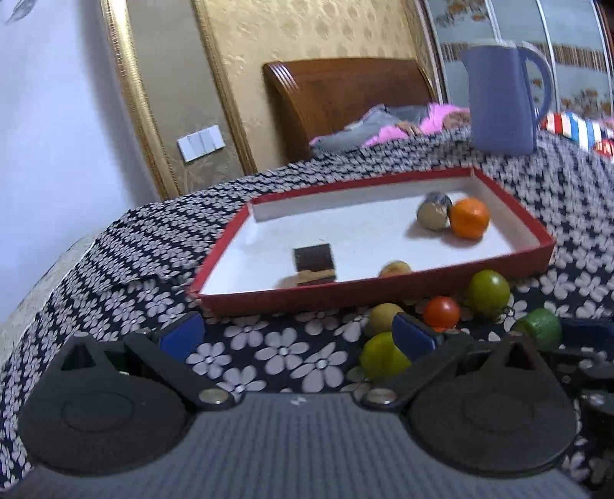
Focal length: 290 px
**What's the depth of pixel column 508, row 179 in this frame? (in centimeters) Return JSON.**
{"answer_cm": 34}

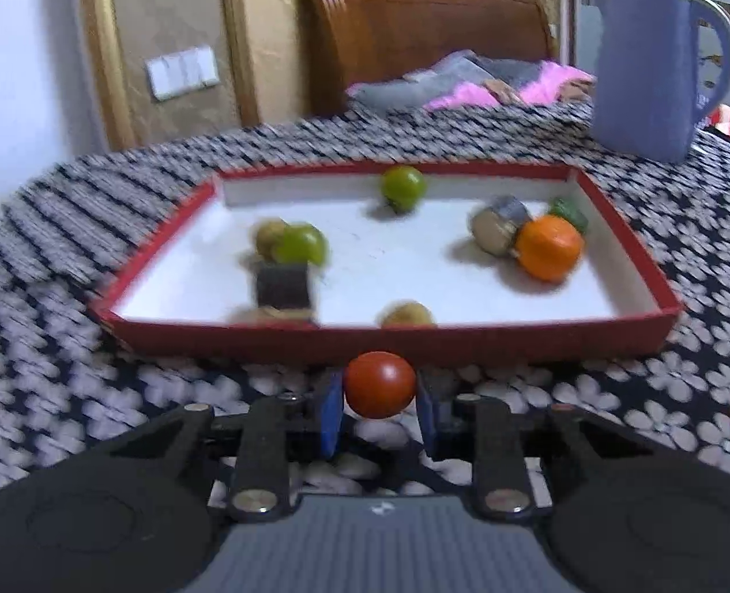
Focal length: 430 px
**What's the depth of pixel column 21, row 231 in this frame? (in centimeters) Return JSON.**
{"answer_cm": 42}

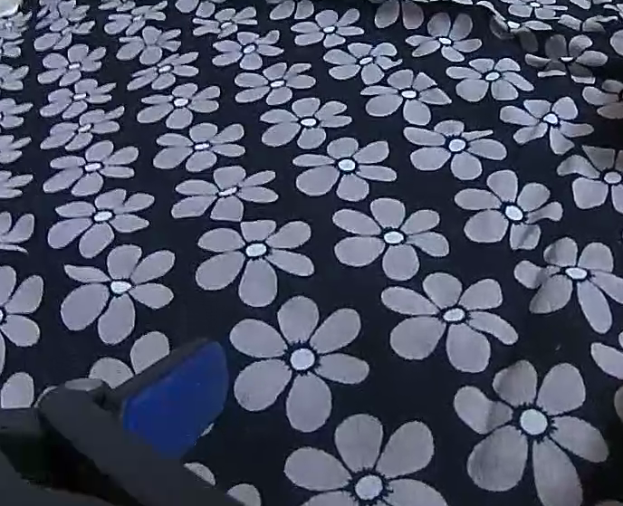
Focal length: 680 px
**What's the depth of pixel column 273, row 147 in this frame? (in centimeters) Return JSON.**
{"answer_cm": 25}

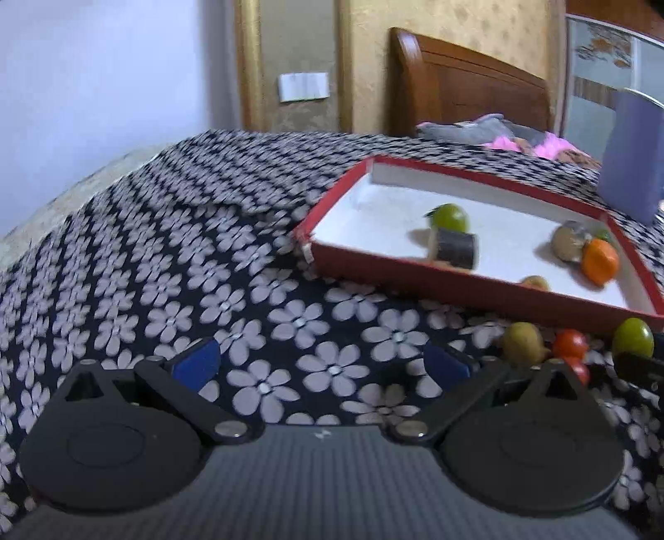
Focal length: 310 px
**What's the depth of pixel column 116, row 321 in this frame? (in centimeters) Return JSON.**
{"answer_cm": 19}

